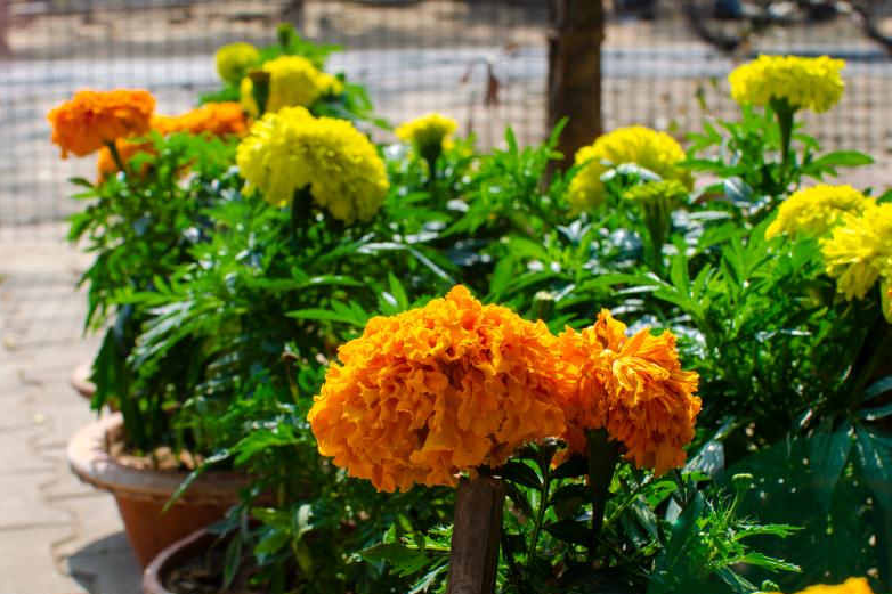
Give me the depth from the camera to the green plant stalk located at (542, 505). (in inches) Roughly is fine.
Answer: 20 in.
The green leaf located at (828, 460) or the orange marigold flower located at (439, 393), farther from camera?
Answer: The green leaf.
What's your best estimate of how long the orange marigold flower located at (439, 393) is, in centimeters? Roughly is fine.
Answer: 9 cm.
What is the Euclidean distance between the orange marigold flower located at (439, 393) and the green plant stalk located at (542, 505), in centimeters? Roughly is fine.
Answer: 7 cm.
